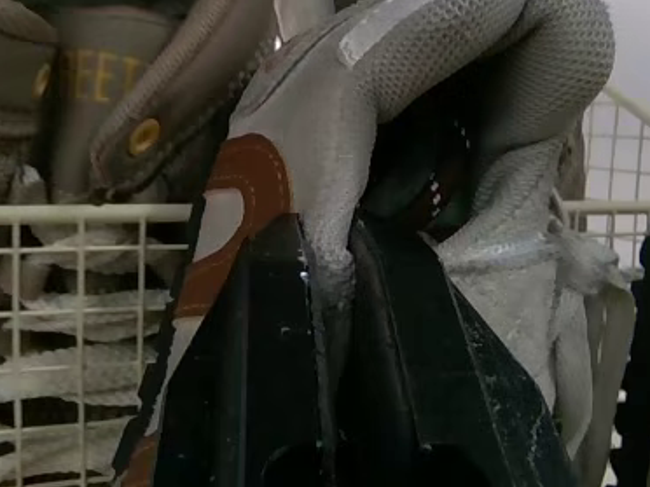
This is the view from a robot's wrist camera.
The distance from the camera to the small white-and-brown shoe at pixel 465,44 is 0.089 meters.
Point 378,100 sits 0.090 meters from the camera.
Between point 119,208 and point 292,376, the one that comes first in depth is point 292,376.
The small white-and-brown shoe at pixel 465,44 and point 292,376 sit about 0.050 meters from each other.
